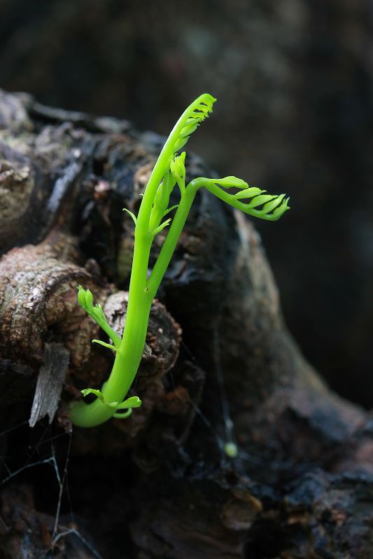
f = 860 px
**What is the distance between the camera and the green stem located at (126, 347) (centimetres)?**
Close to 19.1 centimetres.

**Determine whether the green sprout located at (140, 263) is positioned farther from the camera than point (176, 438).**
nope

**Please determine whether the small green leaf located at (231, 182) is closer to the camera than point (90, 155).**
yep

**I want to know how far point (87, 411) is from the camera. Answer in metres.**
Depth: 0.207 metres.

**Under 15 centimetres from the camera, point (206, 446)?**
nope

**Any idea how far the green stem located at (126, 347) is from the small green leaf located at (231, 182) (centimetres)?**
4.3 centimetres

